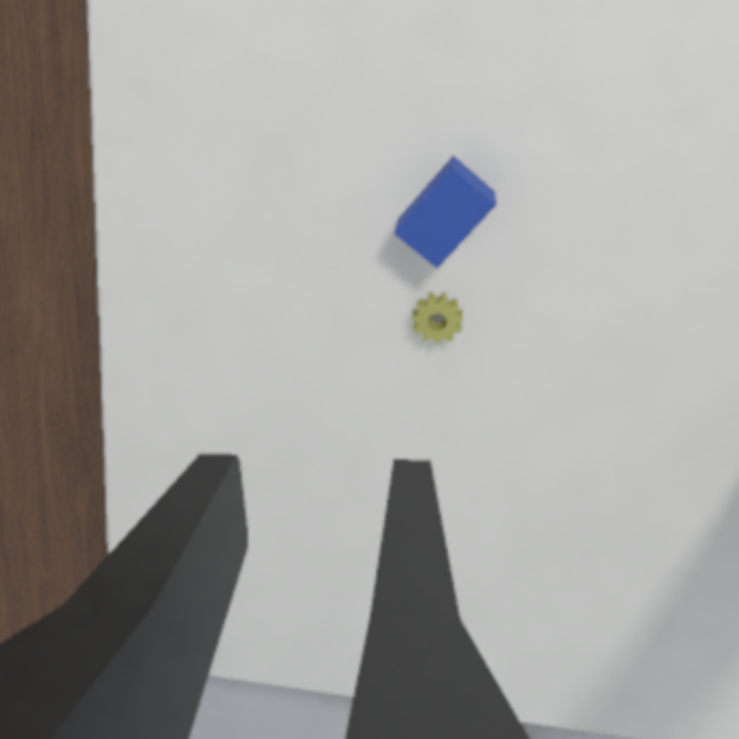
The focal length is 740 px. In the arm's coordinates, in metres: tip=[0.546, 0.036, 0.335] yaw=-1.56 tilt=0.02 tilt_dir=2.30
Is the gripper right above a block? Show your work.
Block: pixel (444, 213)
Spot straight below the gripper: (418, 137)
Gap right in the image ≈ 0.013 m
Gap up in the image ≈ -0.028 m
Image right, in the arm's axes = (cos(yaw), sin(yaw)) = (cos(-1.56), sin(-1.56)) = (0.011, -1.000)
Image up, in the arm's axes = (-sin(yaw), cos(yaw)) = (1.000, 0.011)
Move = gap right × image right + gap up × image up = 0.013 × (0.011, -1.000) + (-0.028) × (1.000, 0.011) = (-0.028, -0.013) m
Target = tip + move = (0.546, 0.036) + (-0.028, -0.013) = (0.518, 0.023) m
Length of the move = √((-0.028)² + (-0.013)²) = 0.031 m
Lined up (within 0.02 m)? 0.031 ≥ 0.02, so no
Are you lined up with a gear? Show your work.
Gear: pixel (436, 308)
Spot straight below the gripper: (418, 137)
Gap right in the image ≈ 0.009 m
Gap up in the image ≈ -0.081 m
Image right, in the arm's axes = (cos(yaw), sin(yaw)) = (cos(-1.56), sin(-1.56)) = (0.011, -1.000)
Image up, in the arm's axes = (-sin(yaw), cos(yaw)) = (1.000, 0.011)
Move = gap right × image right + gap up × image up = 0.009 × (0.011, -1.000) + (-0.081) × (1.000, 0.011) = (-0.081, -0.010) m
Target = tip + move = (0.546, 0.036) + (-0.081, -0.010) = (0.465, 0.026) m
Length of the move = √((-0.081)² + (-0.010)²) = 0.082 m
Lined up (within 0.02 m)? 0.082 ≥ 0.02, so no
